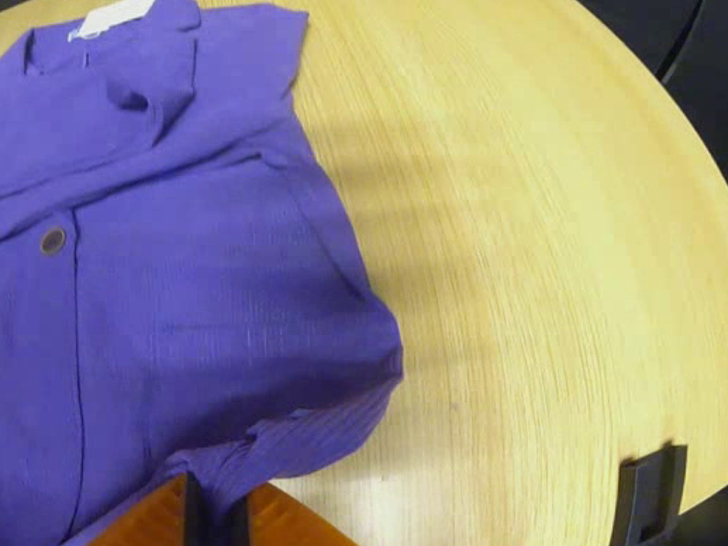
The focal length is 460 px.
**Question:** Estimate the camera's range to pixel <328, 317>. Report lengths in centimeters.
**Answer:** 24.5cm

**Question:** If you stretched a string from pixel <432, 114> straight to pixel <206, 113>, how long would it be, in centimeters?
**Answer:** 16.6cm

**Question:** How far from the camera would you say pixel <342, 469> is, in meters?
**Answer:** 0.220m

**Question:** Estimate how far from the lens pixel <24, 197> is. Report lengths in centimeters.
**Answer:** 24.4cm

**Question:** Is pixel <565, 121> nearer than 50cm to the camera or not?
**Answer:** yes

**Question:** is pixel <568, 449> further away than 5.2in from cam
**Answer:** yes

